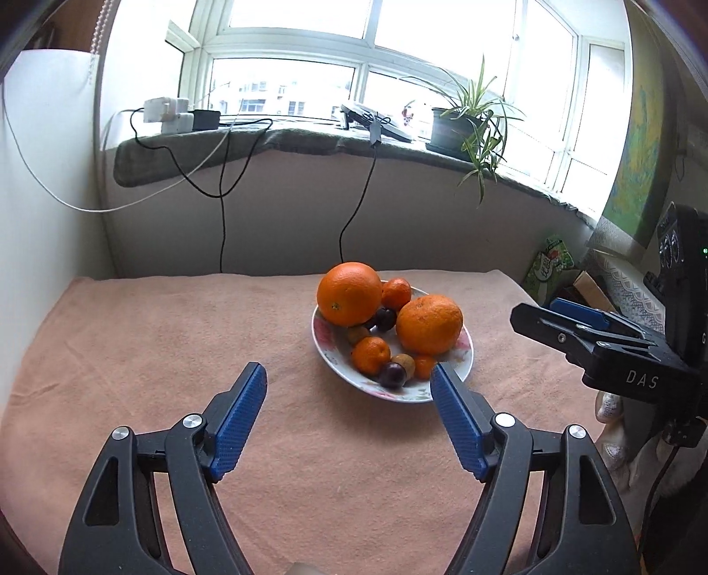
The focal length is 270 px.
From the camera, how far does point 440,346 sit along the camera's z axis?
0.26 meters

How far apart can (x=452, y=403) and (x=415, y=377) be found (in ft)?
0.61

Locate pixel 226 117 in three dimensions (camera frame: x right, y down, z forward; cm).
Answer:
(-53.0, -76.8, 91.2)

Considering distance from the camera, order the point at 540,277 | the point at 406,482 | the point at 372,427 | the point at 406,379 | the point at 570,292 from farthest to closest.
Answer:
the point at 540,277 → the point at 570,292 → the point at 406,379 → the point at 372,427 → the point at 406,482

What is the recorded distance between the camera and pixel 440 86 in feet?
3.28

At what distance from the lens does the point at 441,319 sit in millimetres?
260

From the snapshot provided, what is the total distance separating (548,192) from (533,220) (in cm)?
13.4

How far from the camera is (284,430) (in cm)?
20.7

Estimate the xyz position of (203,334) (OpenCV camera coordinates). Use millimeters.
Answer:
(-162, 45, 271)

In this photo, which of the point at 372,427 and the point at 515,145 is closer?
the point at 372,427

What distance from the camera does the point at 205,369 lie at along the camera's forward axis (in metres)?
0.24

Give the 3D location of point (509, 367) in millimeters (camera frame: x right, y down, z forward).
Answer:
(210, 96, 301)

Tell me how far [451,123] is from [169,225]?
24.77 inches

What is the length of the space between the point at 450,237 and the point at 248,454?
602 mm

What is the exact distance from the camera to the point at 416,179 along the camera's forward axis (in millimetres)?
501

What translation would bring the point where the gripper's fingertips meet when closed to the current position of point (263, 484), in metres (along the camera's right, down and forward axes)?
(-0.064, 0.110, 0.032)

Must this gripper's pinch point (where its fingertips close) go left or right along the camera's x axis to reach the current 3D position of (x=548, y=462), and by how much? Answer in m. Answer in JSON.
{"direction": "right", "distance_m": 0.062}

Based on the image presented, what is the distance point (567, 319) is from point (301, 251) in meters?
0.47

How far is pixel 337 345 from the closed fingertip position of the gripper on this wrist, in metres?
0.15

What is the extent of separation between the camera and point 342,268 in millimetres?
274

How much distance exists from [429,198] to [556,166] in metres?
1.85

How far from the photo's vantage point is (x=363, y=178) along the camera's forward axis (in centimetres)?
47.1

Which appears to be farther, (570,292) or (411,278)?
(570,292)

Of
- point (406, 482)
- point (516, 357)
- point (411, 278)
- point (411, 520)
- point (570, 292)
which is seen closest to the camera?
point (411, 520)

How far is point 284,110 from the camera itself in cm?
100.9

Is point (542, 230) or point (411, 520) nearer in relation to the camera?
point (411, 520)

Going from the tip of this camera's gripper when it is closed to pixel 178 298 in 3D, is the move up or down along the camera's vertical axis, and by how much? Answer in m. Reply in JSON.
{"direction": "up", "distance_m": 0.029}
